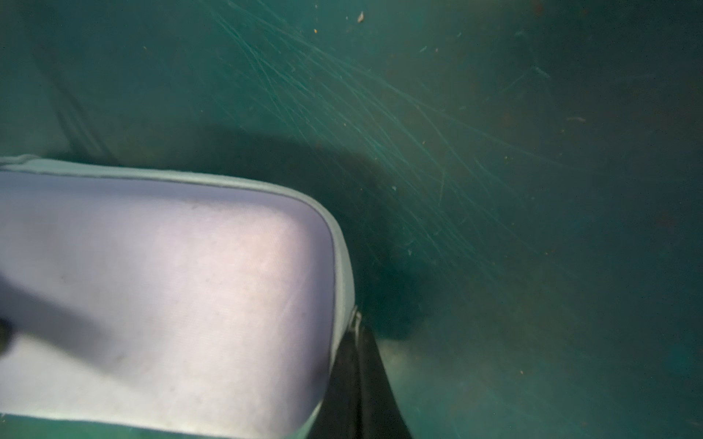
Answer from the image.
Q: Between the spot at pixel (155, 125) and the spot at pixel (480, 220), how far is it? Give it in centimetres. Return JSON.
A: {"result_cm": 15.1}
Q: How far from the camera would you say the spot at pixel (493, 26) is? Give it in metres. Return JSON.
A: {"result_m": 0.101}
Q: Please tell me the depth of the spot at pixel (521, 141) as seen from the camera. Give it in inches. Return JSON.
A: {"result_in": 4.0}
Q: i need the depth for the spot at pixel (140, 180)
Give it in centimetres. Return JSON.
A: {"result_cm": 9.6}
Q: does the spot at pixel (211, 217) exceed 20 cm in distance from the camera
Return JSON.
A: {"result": false}
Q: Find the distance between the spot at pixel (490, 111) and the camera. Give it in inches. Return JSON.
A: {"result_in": 4.0}
